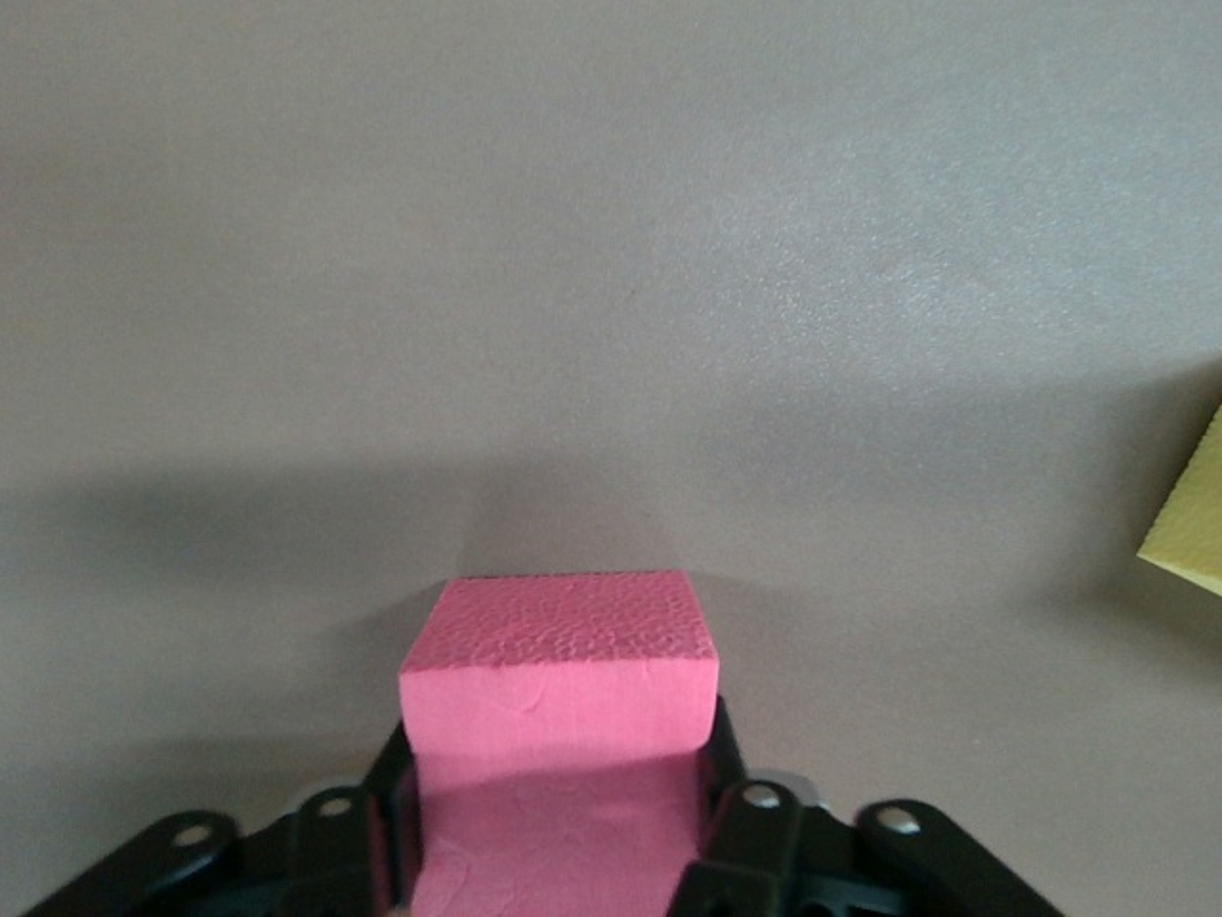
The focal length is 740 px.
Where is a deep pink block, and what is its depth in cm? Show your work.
Location: (558, 696)
Endpoints: (413, 744), (701, 744)
Span in the image = 701 - 413 = 288 px
Physical span ~ 5.2 cm
Distance = focal length * physical span / span in the image = 740 * 5.2 / 288 = 13.4 cm
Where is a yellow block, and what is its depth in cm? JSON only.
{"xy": [1186, 535], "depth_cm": 17.6}
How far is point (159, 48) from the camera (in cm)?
17.5
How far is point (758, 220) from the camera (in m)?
0.179
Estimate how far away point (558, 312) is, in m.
0.181
